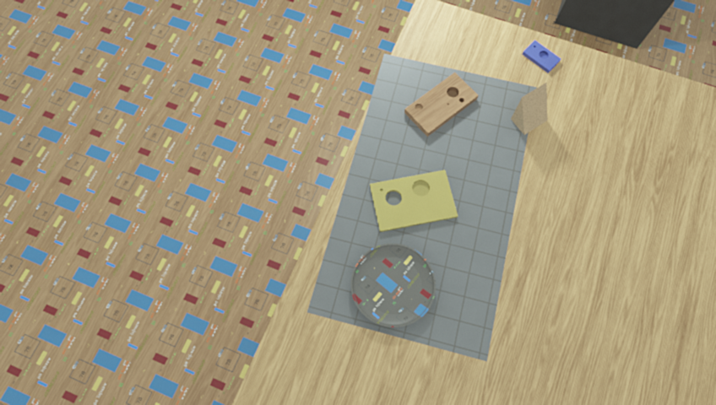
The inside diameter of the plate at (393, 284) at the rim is 17 centimeters.
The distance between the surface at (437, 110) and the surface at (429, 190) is 19 centimeters.
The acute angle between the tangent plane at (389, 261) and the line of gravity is 90 deg.
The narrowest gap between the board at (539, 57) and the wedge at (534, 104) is 10 centimeters.
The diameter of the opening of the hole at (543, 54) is 2 centimeters.
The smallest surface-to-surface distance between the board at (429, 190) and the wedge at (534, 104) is 21 centimeters.
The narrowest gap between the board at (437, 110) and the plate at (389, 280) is 27 centimeters.
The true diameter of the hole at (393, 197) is 4 centimeters.
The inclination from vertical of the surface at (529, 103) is 28 deg.
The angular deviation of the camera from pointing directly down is 20 deg.
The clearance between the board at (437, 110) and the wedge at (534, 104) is 9 centimeters.
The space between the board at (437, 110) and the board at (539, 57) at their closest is 17 centimeters.
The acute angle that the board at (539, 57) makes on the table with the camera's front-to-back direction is 44 deg.
